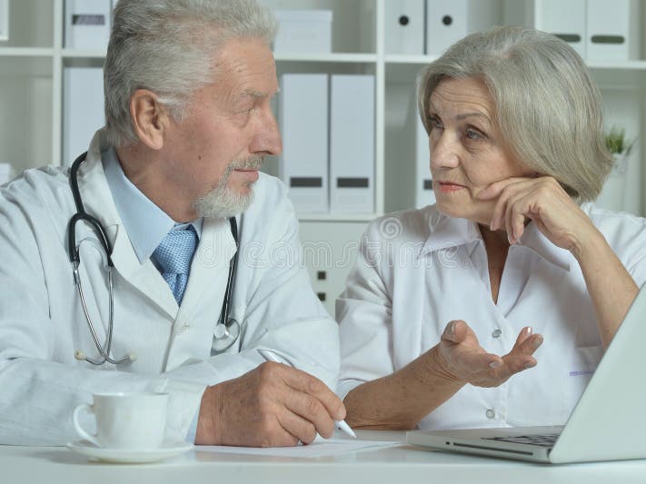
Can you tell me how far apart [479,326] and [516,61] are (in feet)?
1.47

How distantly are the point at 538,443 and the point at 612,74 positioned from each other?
201 centimetres

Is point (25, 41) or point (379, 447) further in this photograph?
point (25, 41)

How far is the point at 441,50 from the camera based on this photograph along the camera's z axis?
2.64m

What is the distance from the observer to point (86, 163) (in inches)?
61.5

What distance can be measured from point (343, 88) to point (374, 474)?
1.75m

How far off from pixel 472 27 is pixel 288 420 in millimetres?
2090

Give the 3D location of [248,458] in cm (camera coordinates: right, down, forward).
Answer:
(-8, 23, 101)

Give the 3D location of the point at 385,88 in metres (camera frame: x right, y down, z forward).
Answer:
(0.19, -0.47, 2.90)

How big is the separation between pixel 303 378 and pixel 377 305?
1.74 feet

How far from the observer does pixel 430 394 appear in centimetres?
144

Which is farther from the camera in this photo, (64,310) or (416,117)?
(416,117)

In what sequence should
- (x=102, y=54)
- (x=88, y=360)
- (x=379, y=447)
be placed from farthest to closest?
(x=102, y=54) > (x=88, y=360) > (x=379, y=447)

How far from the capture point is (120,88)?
154cm

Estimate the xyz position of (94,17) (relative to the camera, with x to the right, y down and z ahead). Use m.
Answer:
(-0.61, -0.60, 2.55)

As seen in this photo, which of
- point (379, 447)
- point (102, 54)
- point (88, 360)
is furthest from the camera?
point (102, 54)

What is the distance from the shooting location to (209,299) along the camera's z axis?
149 cm

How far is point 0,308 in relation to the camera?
1290 mm

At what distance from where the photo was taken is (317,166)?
8.34 ft

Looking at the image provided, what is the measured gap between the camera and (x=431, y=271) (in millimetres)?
1691

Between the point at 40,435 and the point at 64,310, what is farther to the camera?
the point at 64,310

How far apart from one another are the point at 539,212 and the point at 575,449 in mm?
665

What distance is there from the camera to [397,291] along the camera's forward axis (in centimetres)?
166
